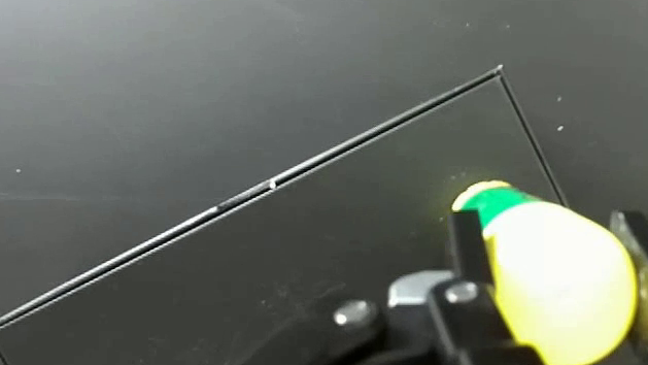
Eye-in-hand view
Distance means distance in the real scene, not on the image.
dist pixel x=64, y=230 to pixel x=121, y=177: 34 mm
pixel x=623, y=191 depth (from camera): 333 mm
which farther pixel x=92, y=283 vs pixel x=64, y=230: pixel x=64, y=230
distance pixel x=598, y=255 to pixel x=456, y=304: 45 mm
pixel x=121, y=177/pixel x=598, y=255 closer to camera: pixel x=598, y=255
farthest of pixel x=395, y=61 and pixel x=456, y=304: pixel x=395, y=61
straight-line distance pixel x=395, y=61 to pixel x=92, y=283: 154 mm
